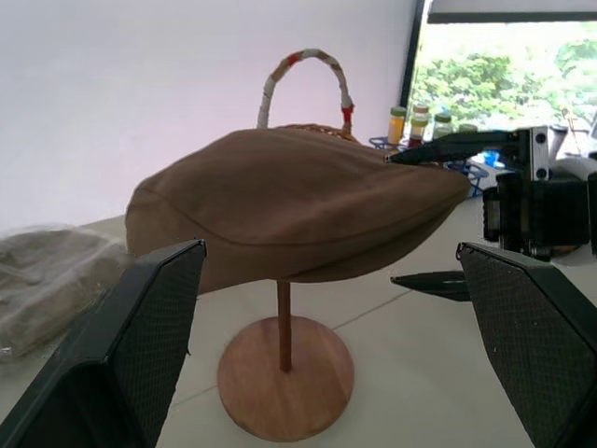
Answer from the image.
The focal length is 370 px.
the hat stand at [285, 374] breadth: 135 millimeters
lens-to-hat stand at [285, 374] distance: 367 millimeters
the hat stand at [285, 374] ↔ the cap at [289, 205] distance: 229 millimeters
